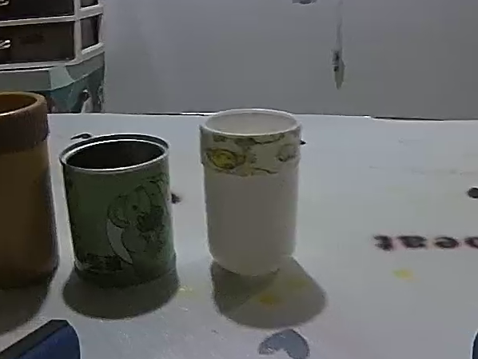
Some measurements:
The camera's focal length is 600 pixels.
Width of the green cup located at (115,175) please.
About 0.068 meters.
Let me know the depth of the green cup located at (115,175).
0.355 meters from the camera.
